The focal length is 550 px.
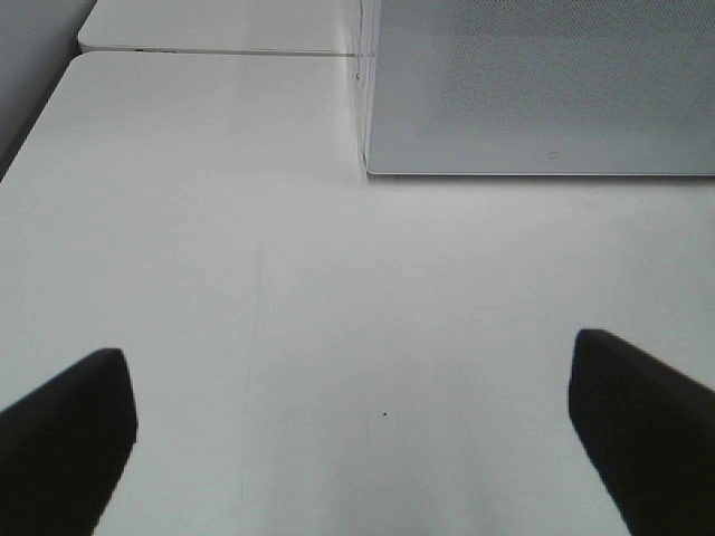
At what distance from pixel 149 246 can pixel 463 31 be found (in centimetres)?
31.3

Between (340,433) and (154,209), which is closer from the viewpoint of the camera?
(340,433)

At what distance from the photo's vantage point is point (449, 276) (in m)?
0.467

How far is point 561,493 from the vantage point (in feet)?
1.157

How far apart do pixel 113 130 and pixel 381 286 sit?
13.44 inches

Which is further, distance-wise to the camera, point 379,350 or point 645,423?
point 379,350

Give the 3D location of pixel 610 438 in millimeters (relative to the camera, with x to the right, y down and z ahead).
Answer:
(49, 37, 107)

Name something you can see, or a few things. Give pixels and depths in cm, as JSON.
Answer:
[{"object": "table", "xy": [225, 223], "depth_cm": 50.0}]

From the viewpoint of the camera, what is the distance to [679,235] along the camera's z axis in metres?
0.505

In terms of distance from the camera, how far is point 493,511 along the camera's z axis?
1.127ft

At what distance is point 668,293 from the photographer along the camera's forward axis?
1.514ft

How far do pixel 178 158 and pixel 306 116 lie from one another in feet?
0.479

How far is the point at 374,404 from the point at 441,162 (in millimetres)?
243

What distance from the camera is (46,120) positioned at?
0.593 m

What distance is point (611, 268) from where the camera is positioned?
0.477 m

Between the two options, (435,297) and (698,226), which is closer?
(435,297)

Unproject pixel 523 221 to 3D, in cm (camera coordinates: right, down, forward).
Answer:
(15.6, -2.0, 51.2)

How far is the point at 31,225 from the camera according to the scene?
49.2 cm
